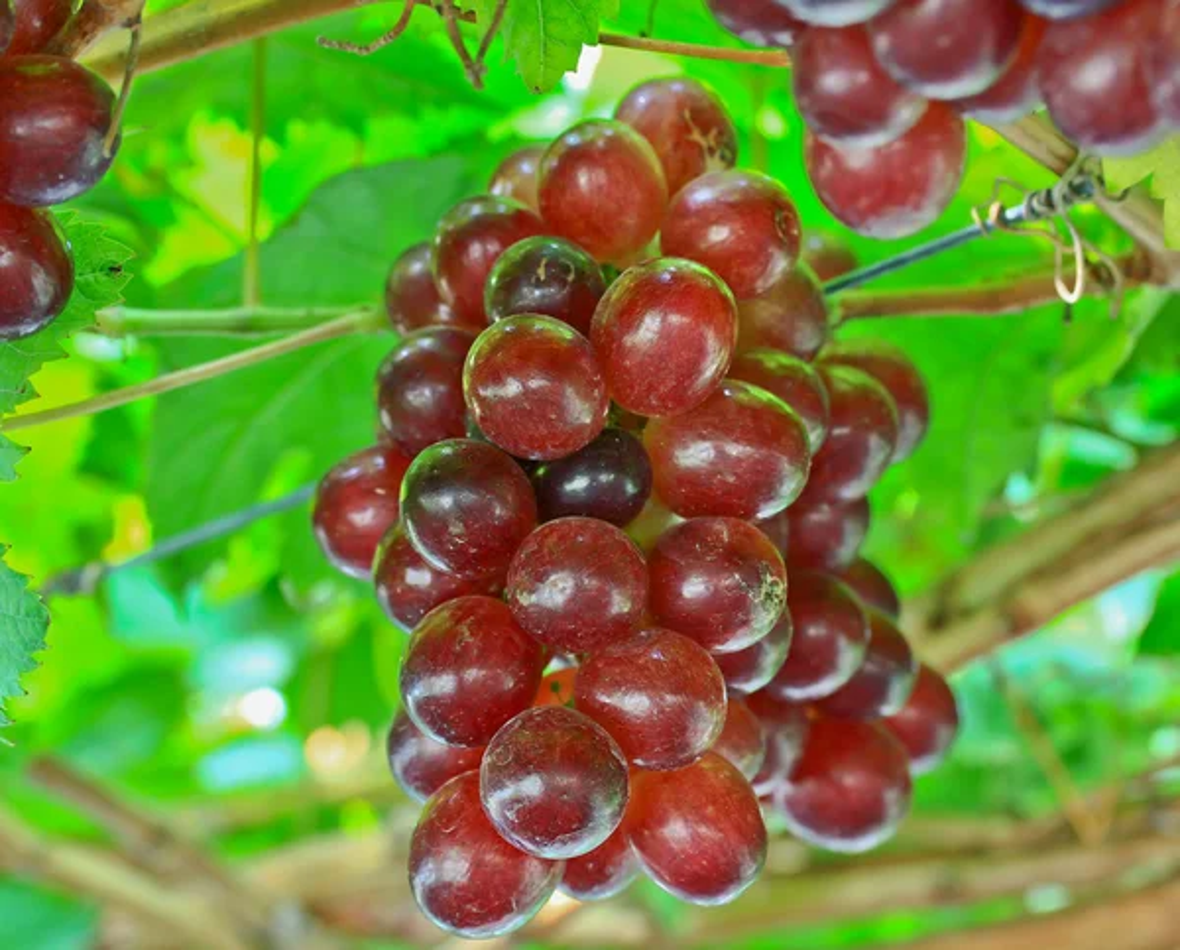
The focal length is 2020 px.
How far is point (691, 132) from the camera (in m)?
0.37
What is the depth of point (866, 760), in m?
0.37
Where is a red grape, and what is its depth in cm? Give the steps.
Position in the image: (730, 455)
Opposite edges: (651, 467), (807, 443)
Span in the image = sqrt((807 - 651)^2 + (467 - 443)^2) = 158 px
Actual span: about 2.5 cm
Depth = focal length * actual span / span in the image = 2020 * 2.5 / 158 = 32.0 cm
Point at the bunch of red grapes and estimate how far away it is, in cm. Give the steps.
Position in the image: (634, 534)
Opposite edges: (622, 103), (657, 882)
Span in the image = sqrt((657 - 622)^2 + (882 - 103)^2) = 780 px
Actual span: about 12.5 cm
Depth = focal length * actual span / span in the image = 2020 * 12.5 / 780 = 32.4 cm
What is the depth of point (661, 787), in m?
0.32
